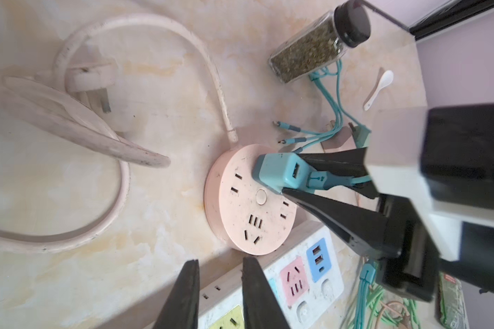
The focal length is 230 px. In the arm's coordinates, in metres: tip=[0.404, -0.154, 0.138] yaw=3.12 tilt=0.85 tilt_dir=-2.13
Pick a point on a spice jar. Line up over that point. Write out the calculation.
Spice jar: at (340, 30)
Going straight down, the gripper lands at: (142, 237)
Error right in the image: about 0.154 m
Error up in the image: about 0.180 m
Image right, in the arm's axes = (cos(yaw), sin(yaw)) = (cos(3.12), sin(3.12)) = (-1.000, 0.022)
Image up, in the arm's axes = (-sin(yaw), cos(yaw)) = (-0.022, -1.000)
Move = error right * image right + error up * image up = 0.154 * (-1.000, 0.022) + 0.180 * (-0.022, -1.000) = (-0.158, -0.177) m
New position = tip + move = (0.404, -0.154) + (-0.158, -0.177) = (0.246, -0.331) m
Distance to move = sqrt((-0.158)^2 + (-0.177)^2) = 0.237 m
Lined up already (within 0.02 m)? 0.237 >= 0.02, so no
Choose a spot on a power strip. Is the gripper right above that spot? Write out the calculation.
Power strip: at (300, 268)
Going straight down, the gripper lands at: (142, 237)
Error right in the image: about 0.157 m
Error up in the image: about -0.037 m
Image right, in the arm's axes = (cos(yaw), sin(yaw)) = (cos(3.12), sin(3.12)) = (-1.000, 0.022)
Image up, in the arm's axes = (-sin(yaw), cos(yaw)) = (-0.022, -1.000)
Move = error right * image right + error up * image up = 0.157 * (-1.000, 0.022) + (-0.037) * (-0.022, -1.000) = (-0.156, 0.040) m
New position = tip + move = (0.404, -0.154) + (-0.156, 0.040) = (0.248, -0.114) m
Distance to move = sqrt((-0.156)^2 + 0.040^2) = 0.161 m
Lined up (within 0.02 m)? 0.161 >= 0.02, so no
